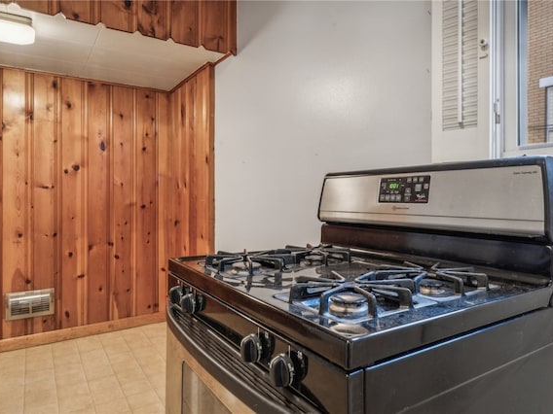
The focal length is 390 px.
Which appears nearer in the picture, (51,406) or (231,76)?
(51,406)

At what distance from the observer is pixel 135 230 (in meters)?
3.13

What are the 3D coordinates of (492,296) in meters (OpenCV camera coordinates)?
(0.41, 0.17, 0.73)

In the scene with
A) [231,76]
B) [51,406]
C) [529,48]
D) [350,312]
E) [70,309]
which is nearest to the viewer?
[350,312]

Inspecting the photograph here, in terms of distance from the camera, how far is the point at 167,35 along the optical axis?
7.07ft

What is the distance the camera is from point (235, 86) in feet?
7.59

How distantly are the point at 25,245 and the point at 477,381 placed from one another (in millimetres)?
2959

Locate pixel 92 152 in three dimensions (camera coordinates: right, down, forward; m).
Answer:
(-1.39, -0.42, 2.95)

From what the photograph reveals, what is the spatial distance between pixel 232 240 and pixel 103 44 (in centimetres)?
136

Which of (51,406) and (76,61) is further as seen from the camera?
(76,61)

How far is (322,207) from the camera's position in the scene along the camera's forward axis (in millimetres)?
1450

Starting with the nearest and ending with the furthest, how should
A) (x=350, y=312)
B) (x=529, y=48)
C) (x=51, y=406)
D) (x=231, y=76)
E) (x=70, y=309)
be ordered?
(x=350, y=312), (x=529, y=48), (x=51, y=406), (x=231, y=76), (x=70, y=309)

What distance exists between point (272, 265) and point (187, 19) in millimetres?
1734

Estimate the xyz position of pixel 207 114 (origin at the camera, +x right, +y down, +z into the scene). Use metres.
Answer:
(-0.44, -0.60, 2.49)

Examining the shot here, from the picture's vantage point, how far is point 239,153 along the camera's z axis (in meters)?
2.26

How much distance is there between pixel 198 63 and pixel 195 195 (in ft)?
2.88

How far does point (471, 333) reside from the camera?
65 cm

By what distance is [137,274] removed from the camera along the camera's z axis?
3154mm

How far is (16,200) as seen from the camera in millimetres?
2710

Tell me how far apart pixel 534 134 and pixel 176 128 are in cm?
251

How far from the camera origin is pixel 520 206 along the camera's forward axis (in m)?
0.87

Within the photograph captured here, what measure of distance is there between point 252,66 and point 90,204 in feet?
5.52

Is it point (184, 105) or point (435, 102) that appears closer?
point (435, 102)
